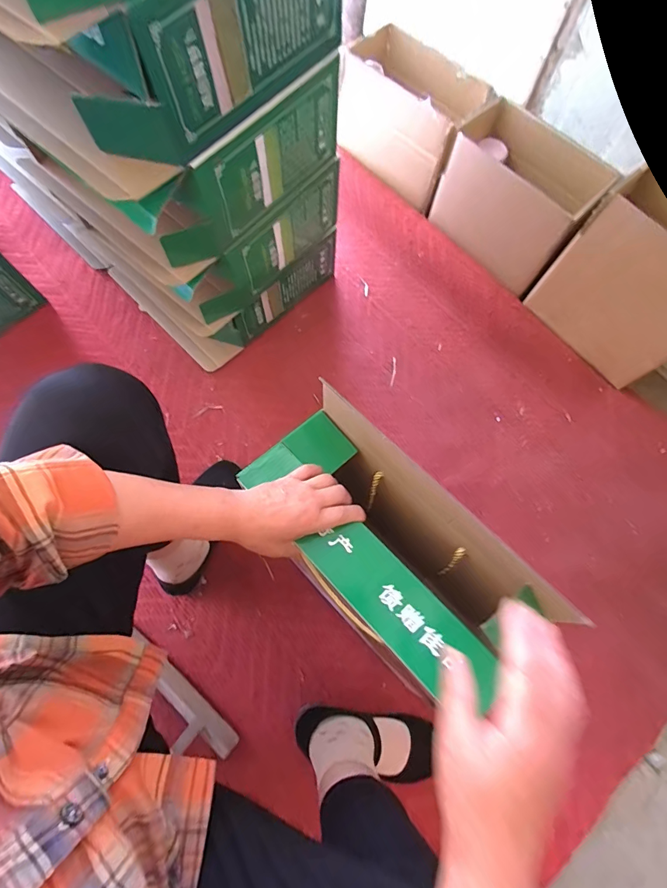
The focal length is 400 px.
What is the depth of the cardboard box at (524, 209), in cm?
79.3
